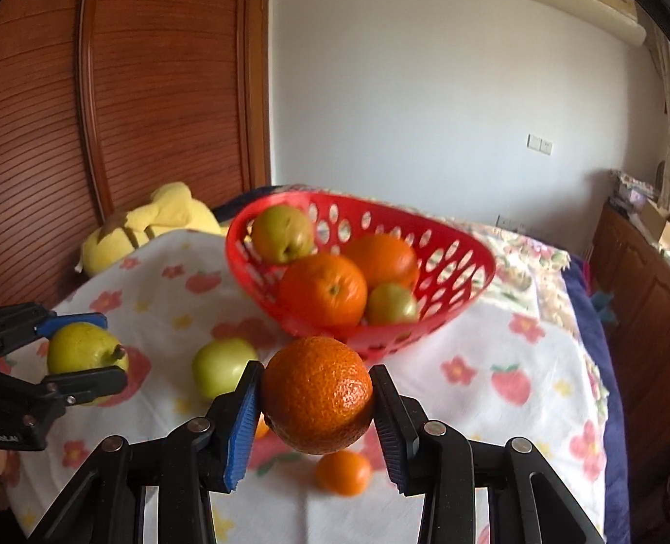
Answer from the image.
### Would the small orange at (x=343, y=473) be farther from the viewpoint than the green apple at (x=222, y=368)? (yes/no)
No

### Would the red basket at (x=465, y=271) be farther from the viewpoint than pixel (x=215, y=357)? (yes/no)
Yes

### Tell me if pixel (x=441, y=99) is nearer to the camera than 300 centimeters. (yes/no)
Yes

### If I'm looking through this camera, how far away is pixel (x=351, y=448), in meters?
~0.195 meters

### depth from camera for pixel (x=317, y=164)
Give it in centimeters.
~220.3 centimeters

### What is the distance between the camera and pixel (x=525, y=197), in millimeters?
~1668 millimeters

